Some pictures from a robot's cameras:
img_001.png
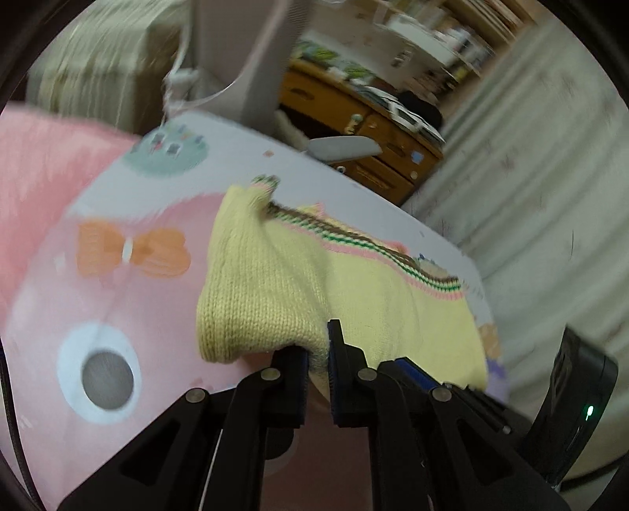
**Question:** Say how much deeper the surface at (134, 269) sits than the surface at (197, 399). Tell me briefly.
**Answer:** 82 mm more distance.

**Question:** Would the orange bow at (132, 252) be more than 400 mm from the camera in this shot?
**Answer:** no

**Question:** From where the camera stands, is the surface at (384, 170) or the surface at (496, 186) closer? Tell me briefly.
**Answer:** Closer: the surface at (496, 186)

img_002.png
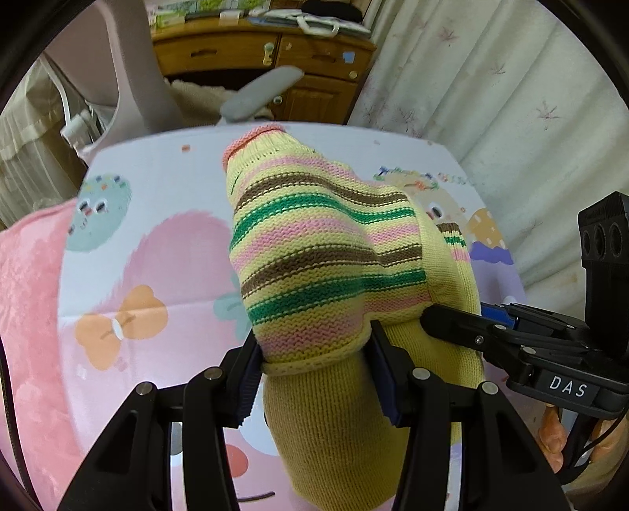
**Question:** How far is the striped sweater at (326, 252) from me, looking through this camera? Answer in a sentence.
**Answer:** The camera is 100 mm from the striped sweater at (326, 252).

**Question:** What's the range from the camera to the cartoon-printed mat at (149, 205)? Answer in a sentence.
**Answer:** I'd estimate 224 mm.

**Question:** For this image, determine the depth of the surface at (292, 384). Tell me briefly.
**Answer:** Looks like 90 mm.

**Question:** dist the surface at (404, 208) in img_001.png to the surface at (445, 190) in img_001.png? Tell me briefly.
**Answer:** approx 236 mm

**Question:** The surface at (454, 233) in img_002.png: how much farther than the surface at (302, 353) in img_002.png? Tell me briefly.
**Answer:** By about 60 mm.

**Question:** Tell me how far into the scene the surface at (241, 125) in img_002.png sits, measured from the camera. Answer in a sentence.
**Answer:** The surface at (241, 125) in img_002.png sits about 310 mm away.

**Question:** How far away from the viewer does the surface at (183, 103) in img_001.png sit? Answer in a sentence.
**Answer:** It's roughly 325 mm from the lens.

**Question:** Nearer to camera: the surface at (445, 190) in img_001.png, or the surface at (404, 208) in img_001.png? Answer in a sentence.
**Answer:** It looks like the surface at (445, 190) in img_001.png is nearer.

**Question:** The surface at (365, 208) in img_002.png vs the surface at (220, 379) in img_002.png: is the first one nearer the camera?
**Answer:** no

